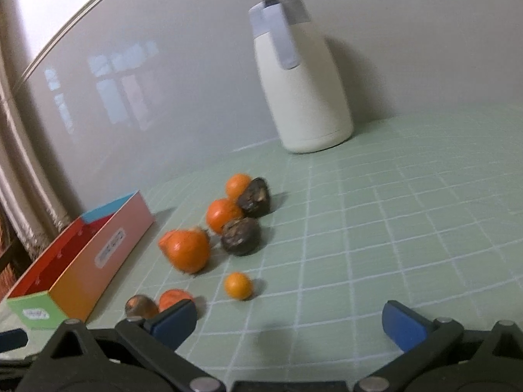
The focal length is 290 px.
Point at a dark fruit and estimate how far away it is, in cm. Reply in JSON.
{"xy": [240, 238], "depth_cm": 25.9}
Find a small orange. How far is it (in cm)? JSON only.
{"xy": [238, 285], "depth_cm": 20.9}
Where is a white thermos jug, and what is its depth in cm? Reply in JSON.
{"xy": [315, 106], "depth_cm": 40.6}
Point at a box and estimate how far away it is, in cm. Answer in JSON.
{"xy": [67, 279], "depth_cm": 24.2}
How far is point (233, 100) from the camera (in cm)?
53.5
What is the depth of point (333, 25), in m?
0.427
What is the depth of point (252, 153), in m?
0.569
